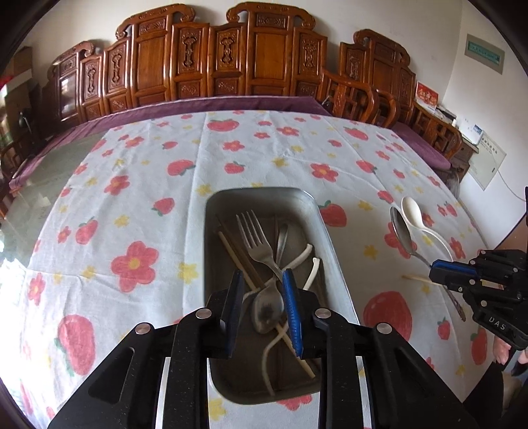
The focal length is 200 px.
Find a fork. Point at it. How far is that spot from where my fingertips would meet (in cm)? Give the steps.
Where the fingertips would meet: at (263, 277), depth ≈ 13.1 cm
Fork: at (259, 249), depth ≈ 21.9 cm
Forward = object depth - fingertip depth = 21.9 - 13.1 = 8.8 cm
Right of the fingertips ≈ -0.4 cm
Down from the fingertips ≈ -0.8 cm
Straight-line distance = √(forward² + right² + down²) = √(8.8² + (-0.4)² + (-0.8)²) = 8.8 cm
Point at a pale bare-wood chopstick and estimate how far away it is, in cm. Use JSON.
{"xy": [228, 247], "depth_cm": 23.3}
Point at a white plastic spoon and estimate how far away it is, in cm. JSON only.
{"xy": [411, 212], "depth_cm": 29.7}
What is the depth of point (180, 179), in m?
0.314
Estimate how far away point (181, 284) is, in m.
0.203
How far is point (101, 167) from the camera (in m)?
0.329
